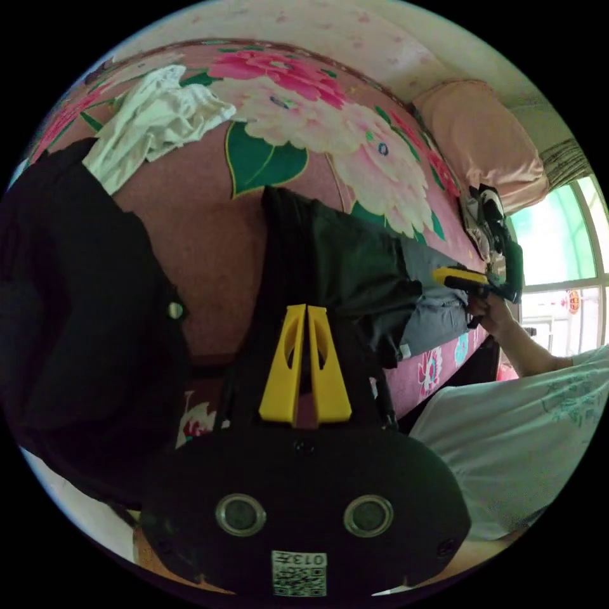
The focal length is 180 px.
The distance between the camera and the spot at x=248, y=454 comes out to 4.3 cm.
Looking at the spot at x=206, y=302 and the spot at x=399, y=350, the one further back is the spot at x=399, y=350.
Looking at the spot at x=380, y=280 and the spot at x=287, y=405, the one further back is the spot at x=380, y=280.
The depth of the spot at x=399, y=389 is 32.0 cm.
